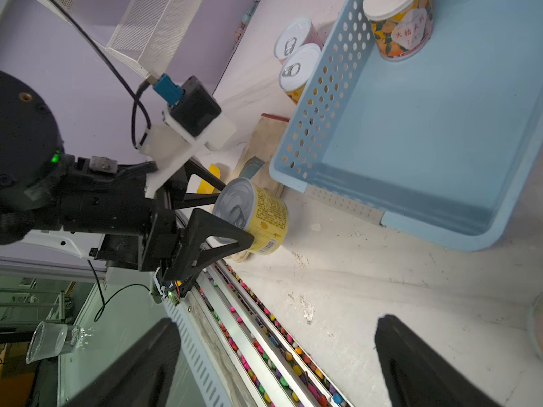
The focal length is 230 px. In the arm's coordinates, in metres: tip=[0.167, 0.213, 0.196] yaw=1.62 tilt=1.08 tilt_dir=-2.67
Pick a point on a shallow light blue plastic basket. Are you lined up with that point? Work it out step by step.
Shallow light blue plastic basket: pixel (417, 136)
Going straight down, the gripper lands at: (388, 326)
Offset right in the image ≈ 0.071 m
Offset up in the image ≈ 0.182 m
Image right, in the arm's axes = (cos(yaw), sin(yaw)) = (cos(1.62), sin(1.62)) = (-0.049, 0.999)
Image up, in the arm's axes = (-sin(yaw), cos(yaw)) = (-0.999, -0.049)
Move = offset right × image right + offset up × image up = 0.071 × (-0.049, 0.999) + 0.182 × (-0.999, -0.049) = (-0.185, 0.062) m
Goal = tip + move = (0.167, 0.213) + (-0.185, 0.062) = (-0.018, 0.275) m
Distance to move = √((-0.185)² + 0.062²) = 0.195 m
Lined up (within 0.02 m)? 0.195 ≥ 0.02, so no
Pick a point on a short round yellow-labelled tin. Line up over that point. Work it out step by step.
Short round yellow-labelled tin: pixel (399, 19)
Going straight down, the gripper lands at: (388, 326)
Offset right in the image ≈ 0.089 m
Offset up in the image ≈ 0.293 m
Image right, in the arm's axes = (cos(yaw), sin(yaw)) = (cos(1.62), sin(1.62)) = (-0.049, 0.999)
Image up, in the arm's axes = (-sin(yaw), cos(yaw)) = (-0.999, -0.049)
Move = offset right × image right + offset up × image up = 0.089 × (-0.049, 0.999) + 0.293 × (-0.999, -0.049) = (-0.297, 0.075) m
Goal = tip + move = (0.167, 0.213) + (-0.297, 0.075) = (-0.130, 0.288) m
Distance to move = √((-0.297)² + 0.075²) = 0.306 m
Lined up already (within 0.02 m)? 0.306 ≥ 0.02, so no
